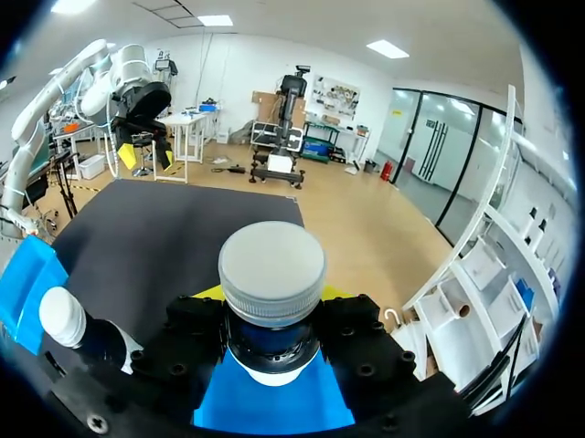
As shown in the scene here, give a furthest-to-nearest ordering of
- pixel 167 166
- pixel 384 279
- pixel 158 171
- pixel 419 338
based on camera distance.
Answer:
pixel 158 171 > pixel 384 279 > pixel 419 338 > pixel 167 166

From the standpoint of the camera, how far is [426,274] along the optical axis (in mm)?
1531

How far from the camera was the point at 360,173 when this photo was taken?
376.5 centimetres

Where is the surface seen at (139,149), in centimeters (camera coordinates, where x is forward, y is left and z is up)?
(267.2, 258.5, 117.5)

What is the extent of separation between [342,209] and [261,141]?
6.378 ft

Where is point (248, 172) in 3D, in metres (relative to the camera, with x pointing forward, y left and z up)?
(2.671, 0.474, 0.591)

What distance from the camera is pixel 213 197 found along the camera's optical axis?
55.0 centimetres

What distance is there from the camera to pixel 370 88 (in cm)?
349.1

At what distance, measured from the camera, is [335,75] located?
3320mm

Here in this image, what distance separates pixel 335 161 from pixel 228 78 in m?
2.962

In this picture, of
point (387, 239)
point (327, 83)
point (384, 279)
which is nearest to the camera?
point (384, 279)

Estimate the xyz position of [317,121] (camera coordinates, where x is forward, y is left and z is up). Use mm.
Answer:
(3771, -770, 1974)

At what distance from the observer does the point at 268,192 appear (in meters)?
2.315

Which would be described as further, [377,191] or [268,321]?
[377,191]

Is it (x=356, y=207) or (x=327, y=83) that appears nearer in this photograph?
(x=356, y=207)

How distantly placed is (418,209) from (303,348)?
3.815 metres

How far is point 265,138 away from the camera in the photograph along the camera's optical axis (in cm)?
327.9

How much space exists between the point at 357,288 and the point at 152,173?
267.5cm

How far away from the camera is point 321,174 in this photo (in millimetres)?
3162

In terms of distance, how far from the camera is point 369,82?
134.02 inches

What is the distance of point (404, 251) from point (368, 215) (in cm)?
68.7

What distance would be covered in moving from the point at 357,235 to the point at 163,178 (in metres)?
2.366
